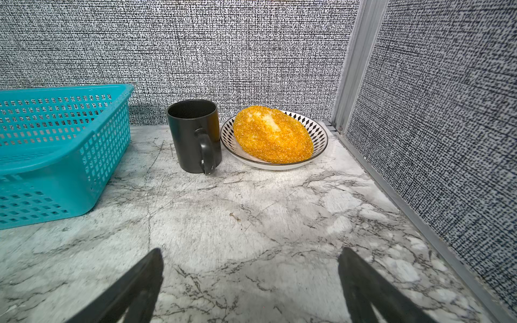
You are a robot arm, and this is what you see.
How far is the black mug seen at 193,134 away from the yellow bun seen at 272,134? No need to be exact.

5 inches

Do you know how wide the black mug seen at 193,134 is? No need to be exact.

3 inches

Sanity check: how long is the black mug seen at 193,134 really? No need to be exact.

5 inches

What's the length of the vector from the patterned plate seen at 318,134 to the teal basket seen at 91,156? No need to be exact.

15 inches

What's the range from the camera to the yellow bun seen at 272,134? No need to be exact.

12 inches

